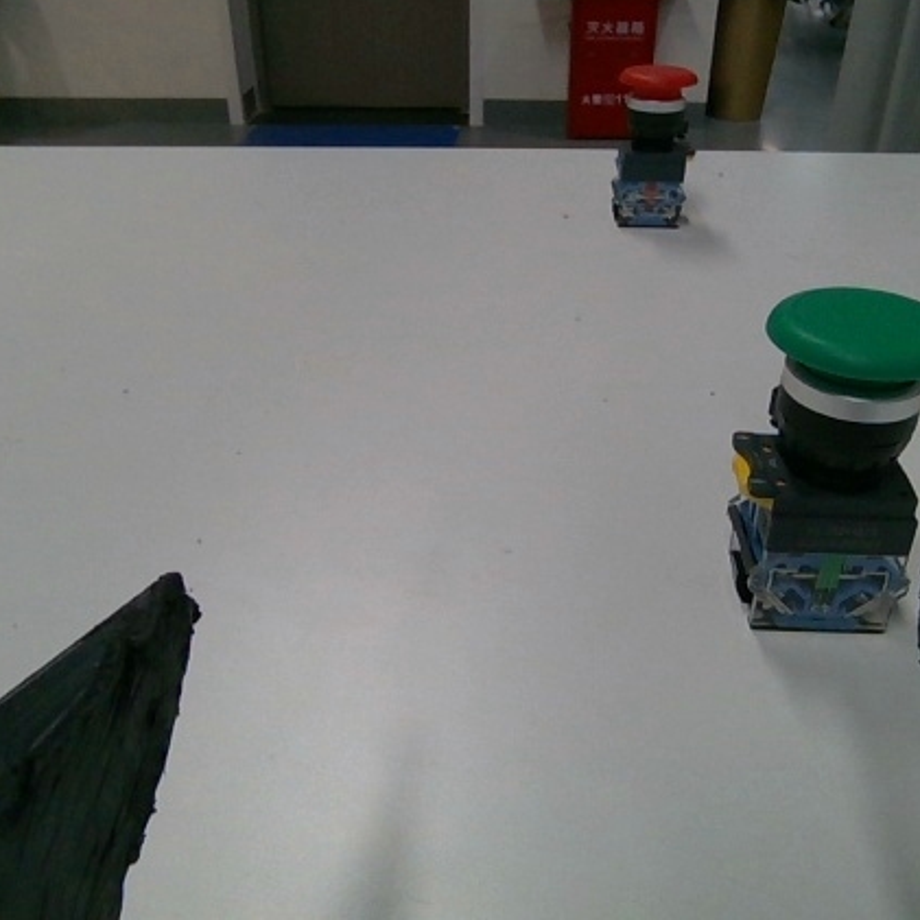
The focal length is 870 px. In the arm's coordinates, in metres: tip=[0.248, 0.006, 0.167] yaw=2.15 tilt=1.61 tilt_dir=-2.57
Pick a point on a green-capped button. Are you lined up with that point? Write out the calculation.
Green-capped button: at (842, 464)
Going straight down, the gripper lands: below the picture
Offset right in the picture ≈ 0.072 m
Offset up in the picture ≈ 0.085 m
Picture right, in the arm's axes = (cos(yaw), sin(yaw)) = (cos(2.15), sin(2.15)) = (-0.547, 0.837)
Picture up, in the arm's axes = (-sin(yaw), cos(yaw)) = (-0.837, -0.547)
Move = offset right × picture right + offset up × picture up = 0.072 × (-0.547, 0.837) + 0.085 × (-0.837, -0.547) = (-0.111, 0.014) m
Target = tip + move = (0.248, 0.006) + (-0.111, 0.014) = (0.137, 0.020) m
Length of the move = √((-0.111)² + 0.014²) = 0.112 m
Lined up (within 0.02 m)? 0.112 ≥ 0.02, so no
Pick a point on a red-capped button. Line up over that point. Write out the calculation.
Red-capped button: at (650, 147)
Going straight down, the gripper lands: below the picture
Offset right in the picture ≈ 0.081 m
Offset up in the picture ≈ 0.369 m
Picture right, in the arm's axes = (cos(yaw), sin(yaw)) = (cos(2.15), sin(2.15)) = (-0.547, 0.837)
Picture up, in the arm's axes = (-sin(yaw), cos(yaw)) = (-0.837, -0.547)
Move = offset right × picture right + offset up × picture up = 0.081 × (-0.547, 0.837) + 0.369 × (-0.837, -0.547) = (-0.353, -0.134) m
Target = tip + move = (0.248, 0.006) + (-0.353, -0.134) = (-0.105, -0.128) m
Length of the move = √((-0.353)² + (-0.134)²) = 0.378 m
Lined up before the move (within 0.02 m)? 0.378 ≥ 0.02, so no
